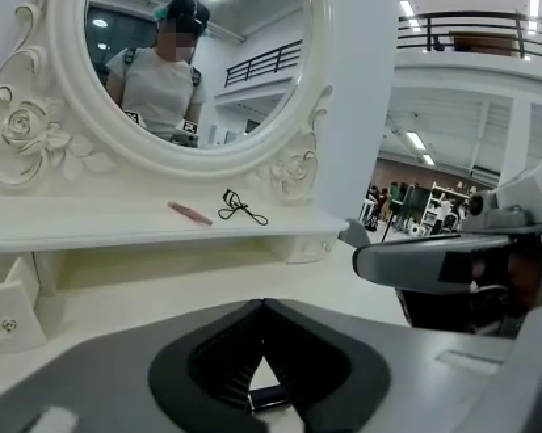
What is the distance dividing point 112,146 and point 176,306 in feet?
0.76

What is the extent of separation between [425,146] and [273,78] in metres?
4.27

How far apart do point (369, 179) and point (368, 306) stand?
0.69 m

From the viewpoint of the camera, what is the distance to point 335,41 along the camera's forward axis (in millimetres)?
393

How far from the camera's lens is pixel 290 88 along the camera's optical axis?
0.42 metres

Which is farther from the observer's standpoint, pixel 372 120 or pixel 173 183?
pixel 372 120

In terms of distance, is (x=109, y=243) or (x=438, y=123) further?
(x=438, y=123)

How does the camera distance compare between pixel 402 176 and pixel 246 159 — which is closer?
pixel 246 159

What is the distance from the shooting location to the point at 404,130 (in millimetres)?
3784

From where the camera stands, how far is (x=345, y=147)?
0.60 m

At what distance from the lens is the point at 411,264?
4.28 inches

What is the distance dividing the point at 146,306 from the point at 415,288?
10.61 inches

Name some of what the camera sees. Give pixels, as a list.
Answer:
- mirror [196, 16]

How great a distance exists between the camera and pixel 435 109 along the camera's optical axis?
8.548ft

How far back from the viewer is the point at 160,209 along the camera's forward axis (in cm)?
27.2

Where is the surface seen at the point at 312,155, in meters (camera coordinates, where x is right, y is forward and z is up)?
(0.107, 0.482, 0.154)

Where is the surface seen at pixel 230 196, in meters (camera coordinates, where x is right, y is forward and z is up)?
(-0.074, 0.353, 0.037)

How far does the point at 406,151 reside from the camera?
4.23 meters
